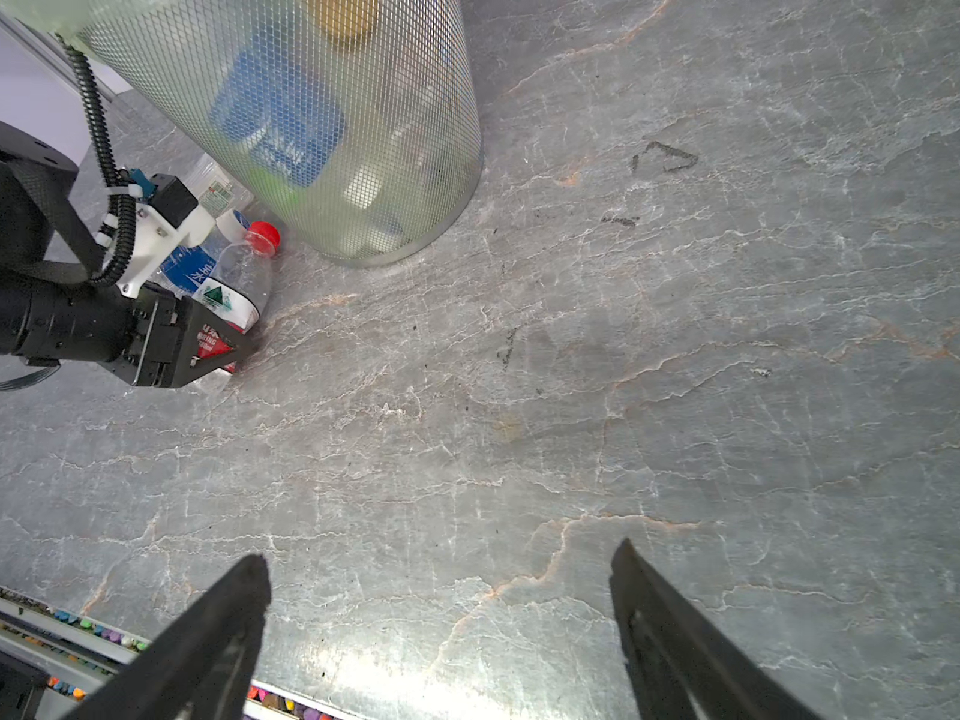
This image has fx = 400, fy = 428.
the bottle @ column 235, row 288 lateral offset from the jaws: 0.203 metres to the left
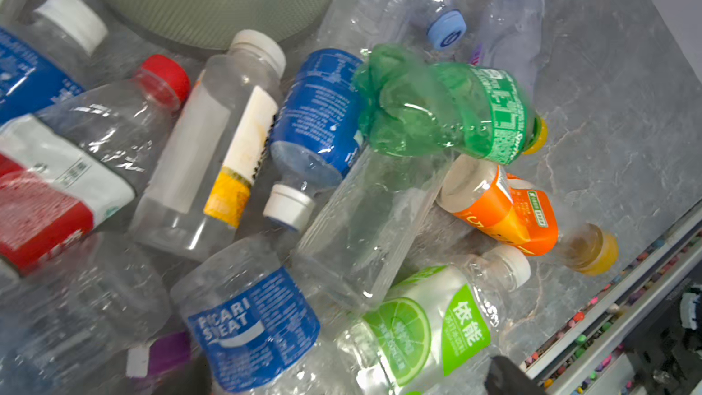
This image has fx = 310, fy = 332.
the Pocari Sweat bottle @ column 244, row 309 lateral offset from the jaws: 0.051 metres to the left
